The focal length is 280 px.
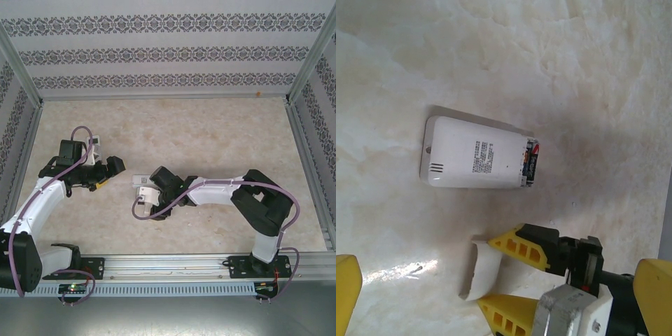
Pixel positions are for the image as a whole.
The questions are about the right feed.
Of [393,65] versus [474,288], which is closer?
[393,65]

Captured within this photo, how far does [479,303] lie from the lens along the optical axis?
10.00 inches

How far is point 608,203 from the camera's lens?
453 mm

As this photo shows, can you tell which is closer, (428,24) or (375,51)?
(375,51)

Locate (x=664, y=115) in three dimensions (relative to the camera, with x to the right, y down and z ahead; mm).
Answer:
(345, -113, 598)

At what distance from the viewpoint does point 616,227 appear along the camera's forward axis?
48.8 cm

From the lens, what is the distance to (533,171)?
285 millimetres

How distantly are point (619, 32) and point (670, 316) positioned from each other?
1.413 feet

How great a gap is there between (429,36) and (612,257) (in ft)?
1.492

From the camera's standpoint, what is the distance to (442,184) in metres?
0.207

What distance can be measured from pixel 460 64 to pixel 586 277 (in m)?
0.196

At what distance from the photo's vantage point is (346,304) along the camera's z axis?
0.084 meters

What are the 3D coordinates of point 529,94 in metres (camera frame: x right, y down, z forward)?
(0.026, -0.076, 0.287)

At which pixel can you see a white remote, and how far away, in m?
(474, 154), 0.222 m

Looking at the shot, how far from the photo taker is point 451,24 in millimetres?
214

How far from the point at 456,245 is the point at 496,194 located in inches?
2.42

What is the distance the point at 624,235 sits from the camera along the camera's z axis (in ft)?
1.694
